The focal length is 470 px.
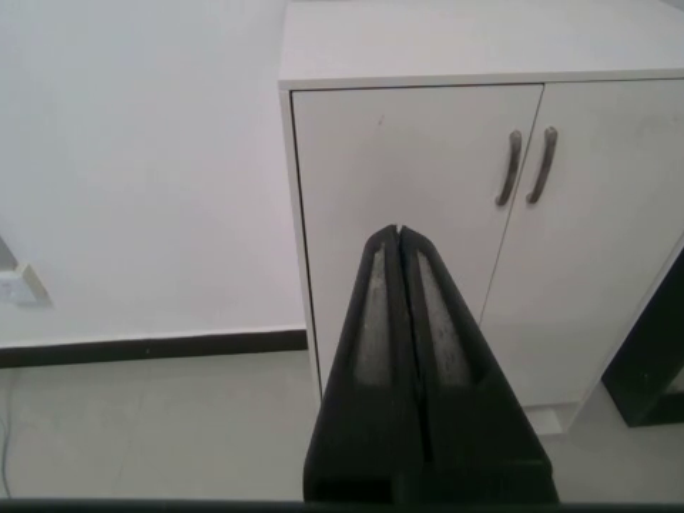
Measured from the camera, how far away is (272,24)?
62.4 cm

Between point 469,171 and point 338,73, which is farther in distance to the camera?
point 469,171

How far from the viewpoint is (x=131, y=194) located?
0.786m

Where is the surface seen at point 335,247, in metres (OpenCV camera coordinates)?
(-0.007, -0.011, 0.530)

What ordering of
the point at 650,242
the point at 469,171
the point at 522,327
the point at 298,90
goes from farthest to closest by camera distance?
1. the point at 522,327
2. the point at 650,242
3. the point at 469,171
4. the point at 298,90

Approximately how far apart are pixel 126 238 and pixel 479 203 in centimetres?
63.6

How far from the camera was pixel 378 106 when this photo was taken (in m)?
0.421

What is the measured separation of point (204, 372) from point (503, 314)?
2.250ft

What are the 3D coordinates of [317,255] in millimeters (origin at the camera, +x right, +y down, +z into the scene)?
(-28, -1, 535)

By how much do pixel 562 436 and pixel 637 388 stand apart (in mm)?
178

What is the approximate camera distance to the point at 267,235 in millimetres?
860

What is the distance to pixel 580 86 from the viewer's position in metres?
0.425

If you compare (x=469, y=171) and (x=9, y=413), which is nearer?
(x=469, y=171)

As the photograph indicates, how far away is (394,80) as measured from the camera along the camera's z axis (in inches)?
15.97

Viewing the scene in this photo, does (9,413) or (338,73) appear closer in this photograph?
(338,73)

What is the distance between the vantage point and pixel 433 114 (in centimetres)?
43.2

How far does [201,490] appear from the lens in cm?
85.3

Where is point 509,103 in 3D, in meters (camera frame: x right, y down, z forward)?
(0.158, -0.144, 0.431)

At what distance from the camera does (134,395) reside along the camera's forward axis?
1.010 meters

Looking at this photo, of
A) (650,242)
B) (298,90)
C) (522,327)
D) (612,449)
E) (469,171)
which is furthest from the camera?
(612,449)

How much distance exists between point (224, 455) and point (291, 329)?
285 mm

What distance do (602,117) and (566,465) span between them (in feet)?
2.383

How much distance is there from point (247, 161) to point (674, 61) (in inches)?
22.57
